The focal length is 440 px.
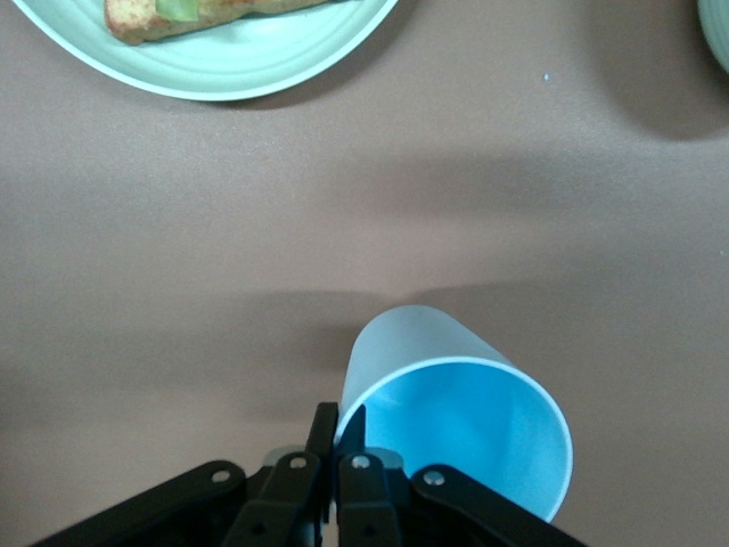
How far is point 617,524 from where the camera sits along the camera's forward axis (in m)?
0.279

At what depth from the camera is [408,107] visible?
21.6cm

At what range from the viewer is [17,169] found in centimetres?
22.1

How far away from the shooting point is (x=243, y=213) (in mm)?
228

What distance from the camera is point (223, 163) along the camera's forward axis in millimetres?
222

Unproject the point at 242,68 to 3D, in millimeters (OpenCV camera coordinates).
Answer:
(-58, -97, 203)

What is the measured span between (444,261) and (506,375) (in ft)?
0.247

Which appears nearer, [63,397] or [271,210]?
[271,210]

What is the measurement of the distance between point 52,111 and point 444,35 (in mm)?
194

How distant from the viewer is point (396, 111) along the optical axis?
0.216m

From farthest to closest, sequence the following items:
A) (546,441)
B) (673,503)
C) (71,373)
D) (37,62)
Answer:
1. (673,503)
2. (71,373)
3. (37,62)
4. (546,441)

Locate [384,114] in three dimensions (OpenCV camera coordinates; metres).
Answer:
(0.008, -0.080, 0.216)

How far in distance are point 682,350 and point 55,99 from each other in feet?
1.173

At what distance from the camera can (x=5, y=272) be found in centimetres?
23.5

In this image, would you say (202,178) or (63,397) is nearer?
(202,178)

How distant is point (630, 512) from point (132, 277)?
1.085 feet

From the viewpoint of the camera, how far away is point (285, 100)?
0.214 m

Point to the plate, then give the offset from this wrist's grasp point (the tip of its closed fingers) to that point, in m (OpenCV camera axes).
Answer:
(263, 63), offset (-0.038, -0.161, 0.038)
